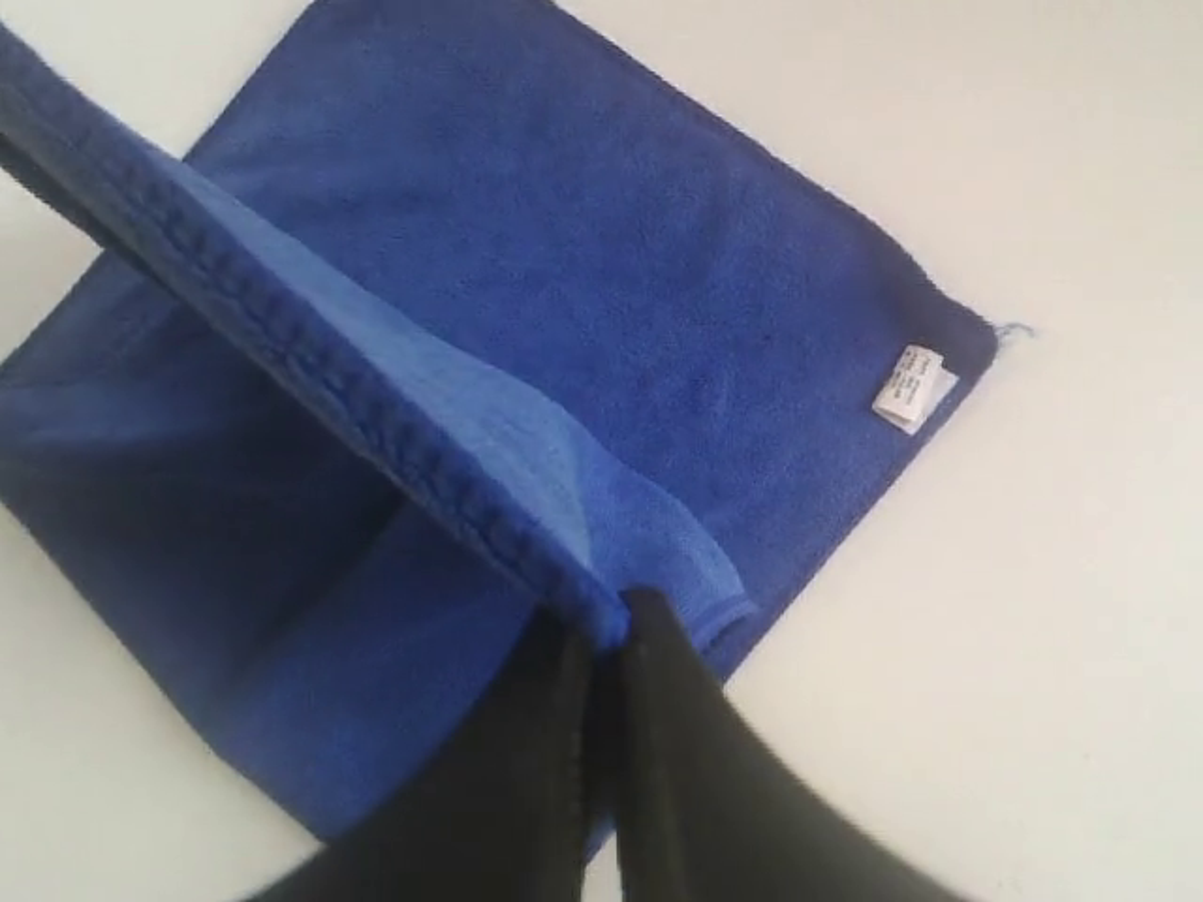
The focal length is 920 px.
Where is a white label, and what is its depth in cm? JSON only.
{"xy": [921, 384], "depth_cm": 32.7}
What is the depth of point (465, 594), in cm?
32.7
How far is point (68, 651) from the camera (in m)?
0.344
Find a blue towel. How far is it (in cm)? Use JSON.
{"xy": [474, 337], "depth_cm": 34.0}
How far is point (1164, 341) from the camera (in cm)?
32.2
